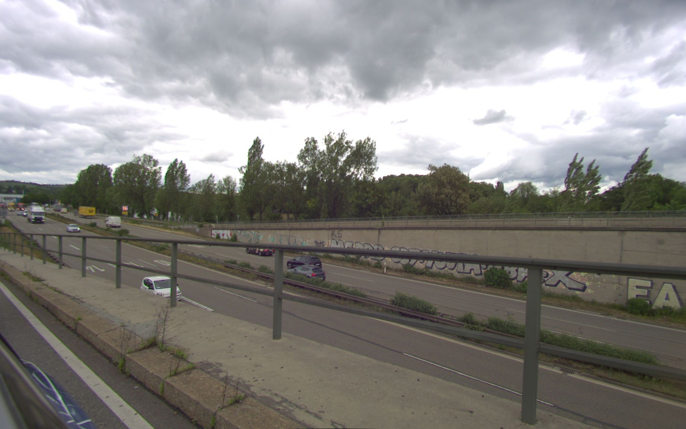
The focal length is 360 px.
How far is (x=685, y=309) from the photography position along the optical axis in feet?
78.6

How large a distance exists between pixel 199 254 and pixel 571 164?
152ft

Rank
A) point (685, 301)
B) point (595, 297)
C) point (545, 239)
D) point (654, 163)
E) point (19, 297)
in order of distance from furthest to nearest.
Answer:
point (654, 163) > point (545, 239) > point (595, 297) > point (685, 301) > point (19, 297)

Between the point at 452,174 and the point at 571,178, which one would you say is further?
the point at 452,174

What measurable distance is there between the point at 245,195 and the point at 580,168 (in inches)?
2325

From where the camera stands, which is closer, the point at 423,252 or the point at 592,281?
the point at 592,281

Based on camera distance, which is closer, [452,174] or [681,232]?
[681,232]

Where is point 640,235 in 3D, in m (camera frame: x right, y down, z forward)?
(21.82, 1.57, 25.67)

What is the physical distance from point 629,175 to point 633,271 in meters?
13.9

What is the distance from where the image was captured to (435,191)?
44.7 m

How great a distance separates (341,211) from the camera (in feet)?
223

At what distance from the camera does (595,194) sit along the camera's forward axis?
136 feet

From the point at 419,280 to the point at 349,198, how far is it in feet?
99.7

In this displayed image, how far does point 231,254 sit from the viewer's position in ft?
164

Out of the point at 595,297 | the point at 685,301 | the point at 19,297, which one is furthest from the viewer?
the point at 595,297

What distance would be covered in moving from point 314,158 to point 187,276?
41812 millimetres

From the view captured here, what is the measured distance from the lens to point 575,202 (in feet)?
140

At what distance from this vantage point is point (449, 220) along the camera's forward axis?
42053 mm

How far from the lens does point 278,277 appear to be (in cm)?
2978

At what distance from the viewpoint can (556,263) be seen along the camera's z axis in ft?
95.5

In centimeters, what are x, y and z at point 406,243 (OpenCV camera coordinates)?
(745, 322, 3843)

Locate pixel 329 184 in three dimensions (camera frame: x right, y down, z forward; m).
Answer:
(-1.35, -4.96, 63.40)

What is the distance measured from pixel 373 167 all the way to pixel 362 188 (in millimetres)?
11450
